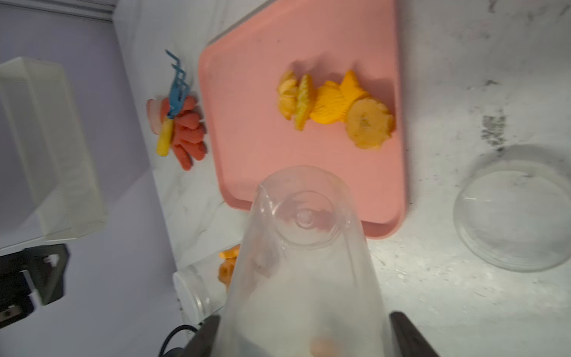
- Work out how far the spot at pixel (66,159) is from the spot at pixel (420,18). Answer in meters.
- 0.641 m
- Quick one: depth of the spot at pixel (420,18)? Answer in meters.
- 0.181 m
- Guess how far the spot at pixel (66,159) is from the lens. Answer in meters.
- 0.539 m
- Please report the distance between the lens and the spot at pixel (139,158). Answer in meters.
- 0.753 m
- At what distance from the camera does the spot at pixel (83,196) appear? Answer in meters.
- 0.561 m
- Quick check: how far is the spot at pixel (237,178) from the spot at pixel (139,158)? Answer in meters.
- 0.485 m
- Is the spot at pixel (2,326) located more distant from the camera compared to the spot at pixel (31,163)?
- no
